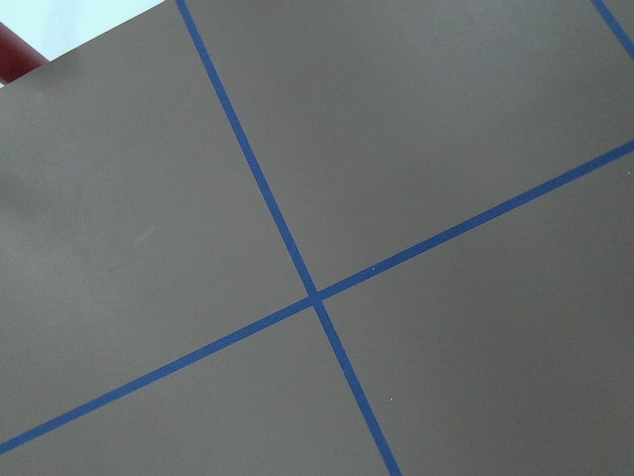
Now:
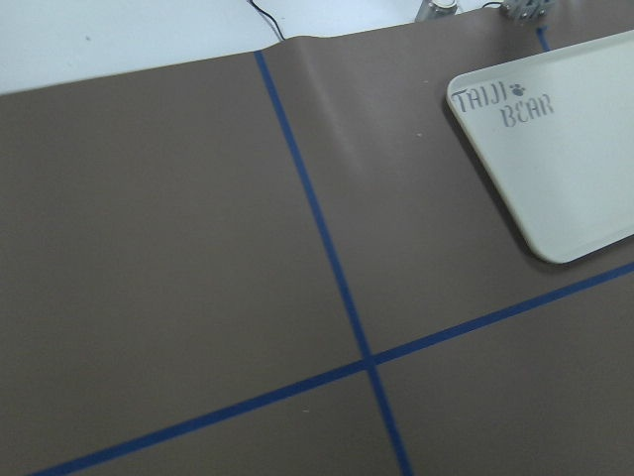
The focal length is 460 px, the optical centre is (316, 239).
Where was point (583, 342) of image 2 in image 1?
out of view
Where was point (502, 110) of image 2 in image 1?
out of view
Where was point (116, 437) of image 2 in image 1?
[452, 217]
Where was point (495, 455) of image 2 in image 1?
out of view
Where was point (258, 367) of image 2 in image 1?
[564, 144]
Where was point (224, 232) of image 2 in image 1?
[500, 29]
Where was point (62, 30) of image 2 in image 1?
out of view
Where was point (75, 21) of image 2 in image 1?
out of view
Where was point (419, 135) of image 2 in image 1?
out of view
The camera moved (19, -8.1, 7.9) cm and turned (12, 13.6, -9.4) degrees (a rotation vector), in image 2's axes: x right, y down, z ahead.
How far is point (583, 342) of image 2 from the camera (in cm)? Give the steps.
Match in image 1: out of view, so can't triangulate
Depth ≈ 49.2 cm
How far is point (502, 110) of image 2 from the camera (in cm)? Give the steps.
Match in image 1: out of view, so can't triangulate
Depth ≈ 58.9 cm
